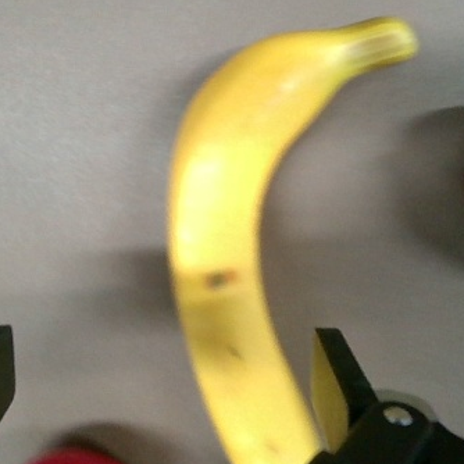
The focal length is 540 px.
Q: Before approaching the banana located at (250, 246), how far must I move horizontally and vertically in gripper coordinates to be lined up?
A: right: 0.030 m; up: 0.028 m
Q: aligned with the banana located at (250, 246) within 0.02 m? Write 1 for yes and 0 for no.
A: 0
